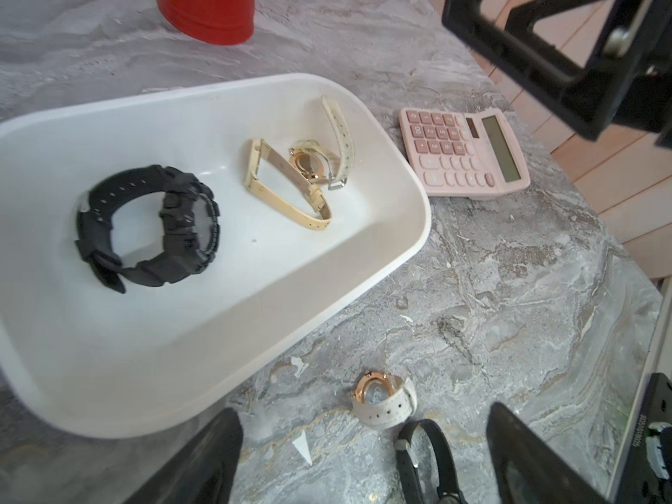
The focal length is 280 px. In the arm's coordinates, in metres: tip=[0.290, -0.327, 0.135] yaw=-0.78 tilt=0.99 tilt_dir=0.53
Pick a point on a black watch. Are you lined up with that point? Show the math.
Black watch: at (150, 226)
Spot straight below the gripper: (301, 416)
Offset right in the picture: about -0.117 m
Offset up in the picture: about 0.110 m
Picture right, in the arm's axes = (cos(yaw), sin(yaw)) = (cos(-0.78), sin(-0.78)) = (0.711, -0.703)
Picture up, in the arm's axes = (-sin(yaw), cos(yaw)) = (0.703, 0.711)
Move = offset right * picture right + offset up * picture up = -0.117 * (0.711, -0.703) + 0.110 * (0.703, 0.711) = (-0.006, 0.160) m
New position = tip + move = (0.290, -0.327) + (-0.006, 0.160) = (0.284, -0.167) m
Length of the move = sqrt((-0.006)^2 + 0.160^2) = 0.160 m
Lined up (within 0.02 m)? 0.160 >= 0.02, so no
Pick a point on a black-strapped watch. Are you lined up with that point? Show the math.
Black-strapped watch: at (426, 454)
Spot straight below the gripper: (301, 416)
Offset right in the picture: about 0.098 m
Offset up in the picture: about -0.025 m
Picture right, in the arm's axes = (cos(yaw), sin(yaw)) = (cos(-0.78), sin(-0.78)) = (0.711, -0.703)
Picture up, in the arm's axes = (-sin(yaw), cos(yaw)) = (0.703, 0.711)
Move = offset right * picture right + offset up * picture up = 0.098 * (0.711, -0.703) + (-0.025) * (0.703, 0.711) = (0.052, -0.087) m
New position = tip + move = (0.290, -0.327) + (0.052, -0.087) = (0.342, -0.414) m
Length of the move = sqrt(0.052^2 + (-0.087)^2) = 0.101 m
Lined up (within 0.02 m)? 0.101 >= 0.02, so no
